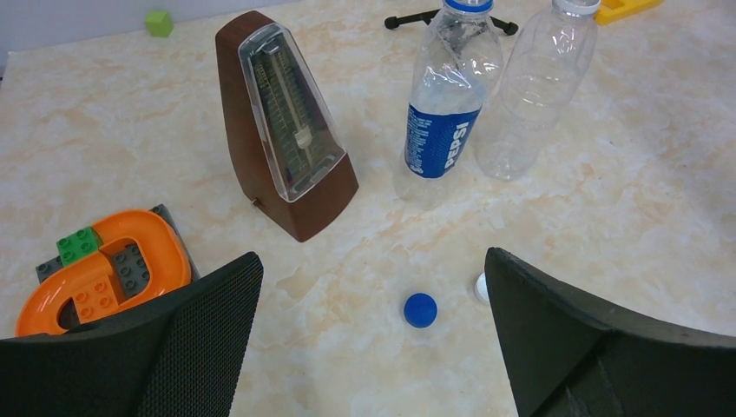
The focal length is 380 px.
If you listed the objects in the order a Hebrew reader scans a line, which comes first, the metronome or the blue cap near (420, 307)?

the blue cap

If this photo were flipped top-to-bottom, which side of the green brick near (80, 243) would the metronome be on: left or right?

right

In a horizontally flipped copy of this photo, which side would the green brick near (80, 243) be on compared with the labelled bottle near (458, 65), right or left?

right

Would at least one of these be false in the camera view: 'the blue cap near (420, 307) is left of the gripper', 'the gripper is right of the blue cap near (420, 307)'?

yes

